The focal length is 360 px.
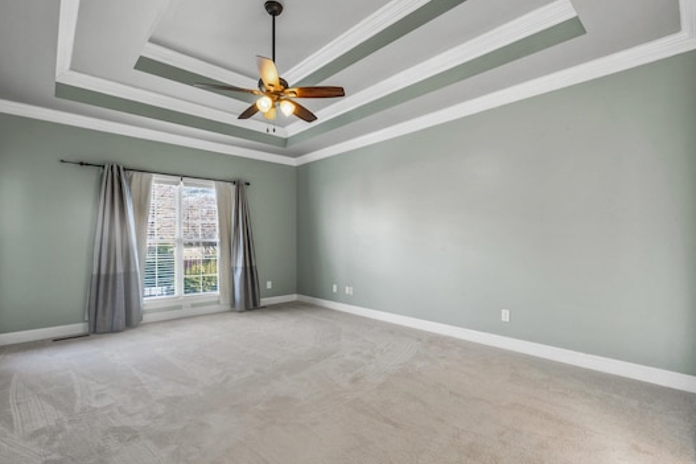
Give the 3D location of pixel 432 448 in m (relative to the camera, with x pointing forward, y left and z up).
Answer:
(2.07, -0.49, -1.24)

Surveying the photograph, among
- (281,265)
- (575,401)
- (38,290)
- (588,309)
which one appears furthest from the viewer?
(281,265)

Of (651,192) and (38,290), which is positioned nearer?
(651,192)

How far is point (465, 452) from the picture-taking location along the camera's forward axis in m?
2.03

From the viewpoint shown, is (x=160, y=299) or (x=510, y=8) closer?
(x=510, y=8)

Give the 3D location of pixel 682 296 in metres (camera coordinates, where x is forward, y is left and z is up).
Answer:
(2.79, -2.61, -0.50)

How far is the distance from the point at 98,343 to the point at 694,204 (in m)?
5.79

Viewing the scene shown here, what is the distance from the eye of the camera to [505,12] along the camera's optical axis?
9.47 feet

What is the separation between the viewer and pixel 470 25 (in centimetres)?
307

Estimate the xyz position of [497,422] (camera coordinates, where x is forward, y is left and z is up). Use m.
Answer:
(2.34, -0.97, -1.23)

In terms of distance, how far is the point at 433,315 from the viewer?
4.45 meters

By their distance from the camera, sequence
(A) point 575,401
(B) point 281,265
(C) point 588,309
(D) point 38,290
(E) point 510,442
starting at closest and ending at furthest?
(E) point 510,442 < (A) point 575,401 < (C) point 588,309 < (D) point 38,290 < (B) point 281,265

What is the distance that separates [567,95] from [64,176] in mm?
5579

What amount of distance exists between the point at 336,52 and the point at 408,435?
3.50 m

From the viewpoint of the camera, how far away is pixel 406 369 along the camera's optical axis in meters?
3.25

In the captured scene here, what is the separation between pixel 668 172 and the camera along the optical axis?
2850 mm

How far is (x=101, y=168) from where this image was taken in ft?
15.2

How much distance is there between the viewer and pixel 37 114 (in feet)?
13.8

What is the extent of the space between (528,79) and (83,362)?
5059 mm

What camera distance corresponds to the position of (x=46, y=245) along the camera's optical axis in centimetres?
428

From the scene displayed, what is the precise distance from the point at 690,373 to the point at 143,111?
19.6 feet

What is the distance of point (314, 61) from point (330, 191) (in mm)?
2306

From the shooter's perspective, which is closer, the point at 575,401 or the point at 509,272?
the point at 575,401
